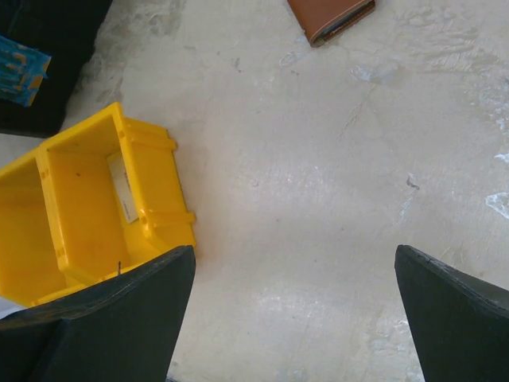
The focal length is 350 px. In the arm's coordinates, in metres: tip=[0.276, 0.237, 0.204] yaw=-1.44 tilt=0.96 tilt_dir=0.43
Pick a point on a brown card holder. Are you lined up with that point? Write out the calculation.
Brown card holder: pixel (327, 16)
Where the gripper would land if lowered vertically: (373, 240)
Offset right in the picture: about -0.032 m
Offset up in the picture: about 0.210 m
Picture right, in the arm's axes = (cos(yaw), sin(yaw)) = (cos(-1.44), sin(-1.44)) = (0.130, -0.991)
Picture up, in the arm's axes = (-sin(yaw), cos(yaw)) = (0.991, 0.130)
Move = offset right * picture right + offset up * picture up = -0.032 * (0.130, -0.991) + 0.210 * (0.991, 0.130) = (0.204, 0.059) m
New position = tip + move = (0.276, 0.237) + (0.204, 0.059) = (0.480, 0.296) m
Distance to move = sqrt(0.204^2 + 0.059^2) = 0.212 m
Lined up (within 0.02 m)? 0.212 >= 0.02, so no
